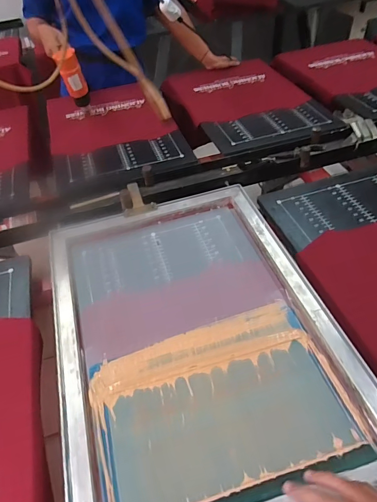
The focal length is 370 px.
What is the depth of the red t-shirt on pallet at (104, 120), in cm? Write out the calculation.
Edges: (50, 146), (175, 123)
Real size ≈ 43.8 cm
Size in the image = √((175 - 50)² + (146 - 123)²) = 127 px
Depth = focal length × real size / size in the image = 370 × 43.8 / 127 = 127.6 cm
